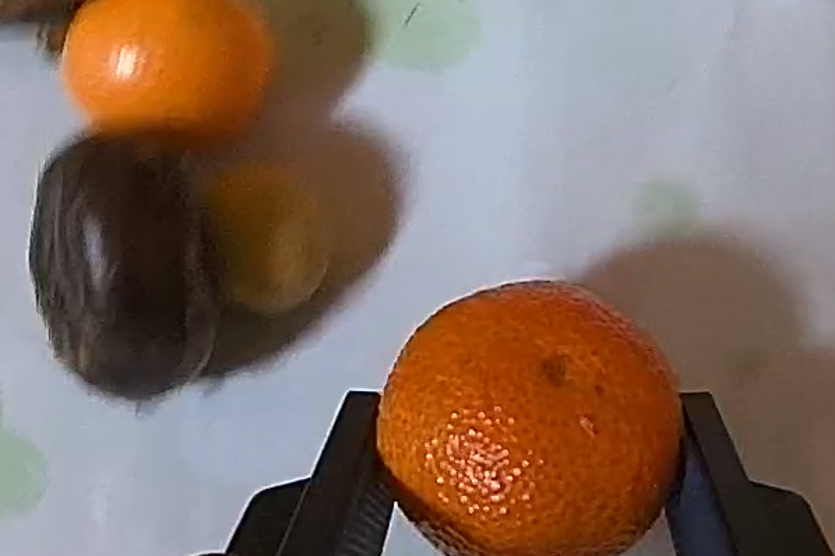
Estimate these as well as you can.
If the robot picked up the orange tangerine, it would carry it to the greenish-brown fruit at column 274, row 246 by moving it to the left in the frame.
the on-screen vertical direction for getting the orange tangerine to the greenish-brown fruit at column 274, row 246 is up
